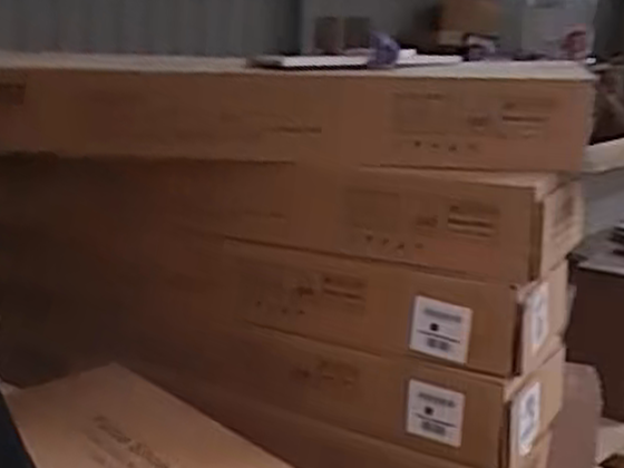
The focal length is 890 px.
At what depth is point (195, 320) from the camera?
1756mm

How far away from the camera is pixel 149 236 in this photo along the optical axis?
1.76 m

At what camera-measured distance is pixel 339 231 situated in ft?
5.06

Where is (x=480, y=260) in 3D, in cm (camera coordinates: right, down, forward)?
(27.4, 4.3, 144.6)

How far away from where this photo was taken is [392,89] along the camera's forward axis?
150.8cm

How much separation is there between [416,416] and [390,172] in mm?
421

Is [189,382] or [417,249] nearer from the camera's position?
[417,249]

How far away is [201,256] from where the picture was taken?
1.71 meters

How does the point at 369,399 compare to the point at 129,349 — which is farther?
the point at 129,349

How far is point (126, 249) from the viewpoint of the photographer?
5.893 feet

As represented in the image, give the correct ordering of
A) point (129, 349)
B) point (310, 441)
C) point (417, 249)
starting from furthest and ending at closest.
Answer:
point (129, 349) > point (310, 441) > point (417, 249)

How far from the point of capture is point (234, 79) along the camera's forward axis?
1527 mm

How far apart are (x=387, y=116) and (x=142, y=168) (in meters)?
0.51

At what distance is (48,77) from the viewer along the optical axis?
1.54m

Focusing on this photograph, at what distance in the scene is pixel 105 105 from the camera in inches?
60.09

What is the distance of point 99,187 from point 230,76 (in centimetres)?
40.9

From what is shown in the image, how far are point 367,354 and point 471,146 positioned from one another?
403 millimetres

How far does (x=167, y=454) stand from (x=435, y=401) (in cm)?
45.8

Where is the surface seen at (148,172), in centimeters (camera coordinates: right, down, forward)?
(-31.7, -12.0, 171.0)

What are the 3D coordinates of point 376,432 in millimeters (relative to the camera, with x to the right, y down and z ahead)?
(113, 350, 1560)

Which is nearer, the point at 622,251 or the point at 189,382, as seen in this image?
the point at 189,382

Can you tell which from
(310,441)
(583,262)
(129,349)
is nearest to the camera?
(310,441)

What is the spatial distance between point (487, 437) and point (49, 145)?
90.7 cm
